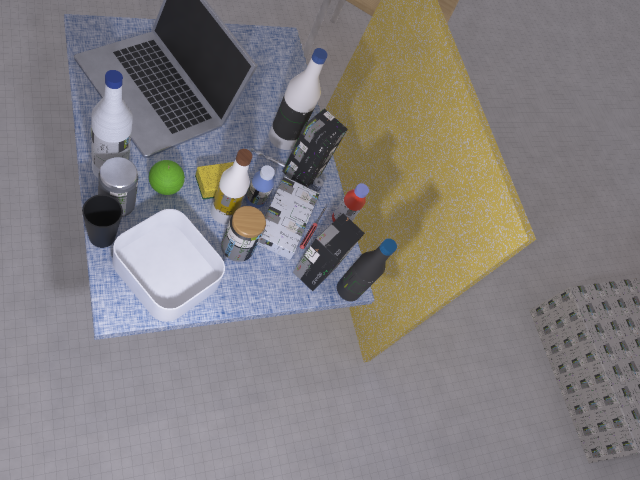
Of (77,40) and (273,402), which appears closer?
(77,40)

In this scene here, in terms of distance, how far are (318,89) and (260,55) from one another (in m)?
0.353

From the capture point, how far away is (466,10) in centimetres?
302.9

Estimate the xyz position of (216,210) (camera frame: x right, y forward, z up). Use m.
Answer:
(-0.226, 1.340, 0.065)

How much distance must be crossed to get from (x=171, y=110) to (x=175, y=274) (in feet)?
1.373

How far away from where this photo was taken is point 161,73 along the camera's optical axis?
4.891 ft

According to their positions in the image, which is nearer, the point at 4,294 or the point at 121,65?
the point at 121,65

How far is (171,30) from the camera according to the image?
149.1cm

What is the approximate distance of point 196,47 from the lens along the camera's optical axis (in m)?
1.452

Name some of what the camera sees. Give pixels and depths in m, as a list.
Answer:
- bottle (298, 103): 1.369 m
- box (328, 251): 1.229 m

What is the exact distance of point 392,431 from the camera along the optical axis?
1928 mm

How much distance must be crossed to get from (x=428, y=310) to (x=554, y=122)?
1.652 meters

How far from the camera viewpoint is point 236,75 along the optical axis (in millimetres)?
1394

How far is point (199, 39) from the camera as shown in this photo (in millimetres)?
1436

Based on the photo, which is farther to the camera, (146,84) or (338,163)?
(338,163)

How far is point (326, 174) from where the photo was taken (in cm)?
152.7

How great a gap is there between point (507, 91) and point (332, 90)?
89.5cm

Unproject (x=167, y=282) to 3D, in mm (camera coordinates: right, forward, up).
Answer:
(-316, 1268, -88)
